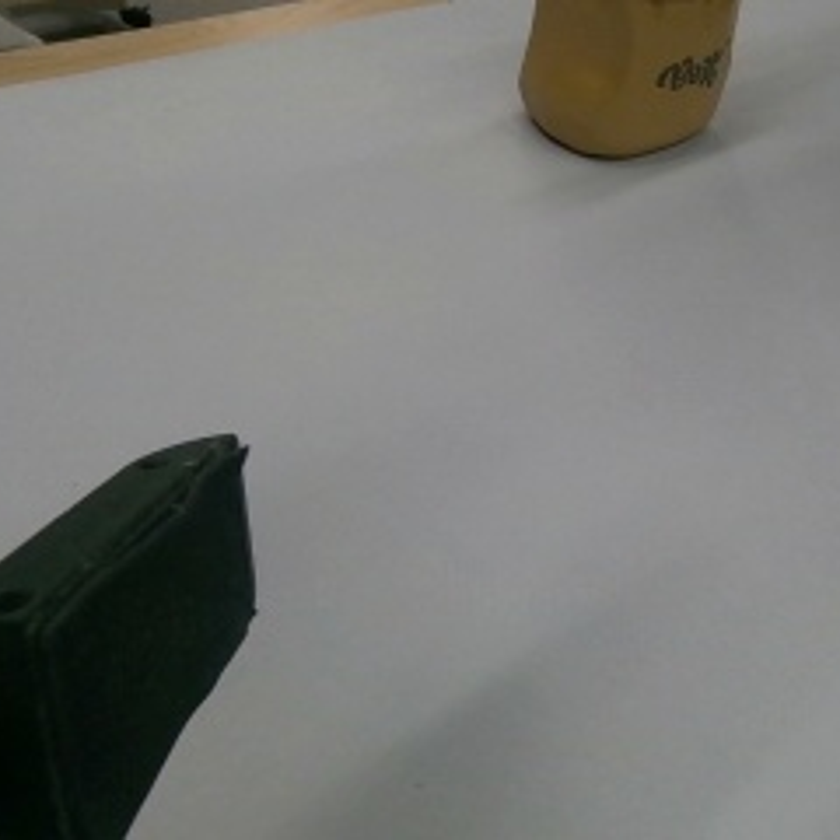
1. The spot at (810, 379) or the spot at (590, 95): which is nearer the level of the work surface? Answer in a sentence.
It's the spot at (810, 379).
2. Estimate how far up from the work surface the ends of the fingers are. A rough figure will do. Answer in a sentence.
The tips are 2 inches up.
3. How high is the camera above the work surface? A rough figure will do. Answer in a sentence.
The camera is at 6 inches.
